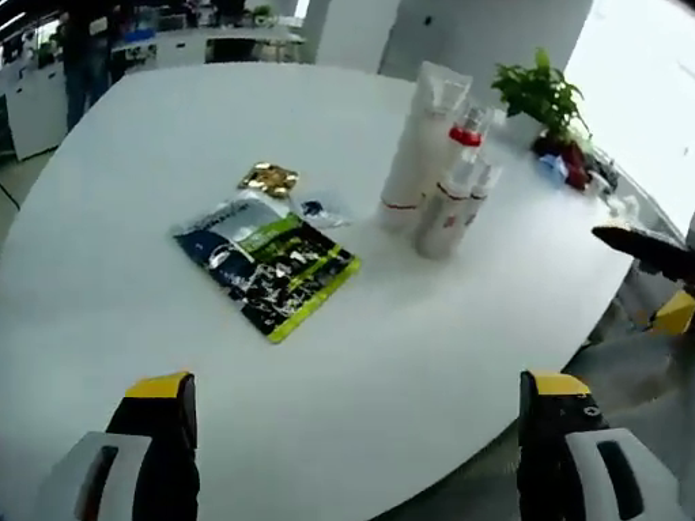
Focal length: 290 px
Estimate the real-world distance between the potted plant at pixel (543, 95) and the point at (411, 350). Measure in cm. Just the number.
101.0
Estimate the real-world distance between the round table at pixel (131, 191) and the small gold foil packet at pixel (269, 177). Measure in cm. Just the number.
18.2
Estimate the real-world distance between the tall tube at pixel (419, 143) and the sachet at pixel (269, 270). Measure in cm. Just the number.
17.8
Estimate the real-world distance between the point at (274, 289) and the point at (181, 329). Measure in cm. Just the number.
8.5
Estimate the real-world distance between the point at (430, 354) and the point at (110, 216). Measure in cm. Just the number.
35.6
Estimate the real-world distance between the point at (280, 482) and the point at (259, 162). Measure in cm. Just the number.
35.9
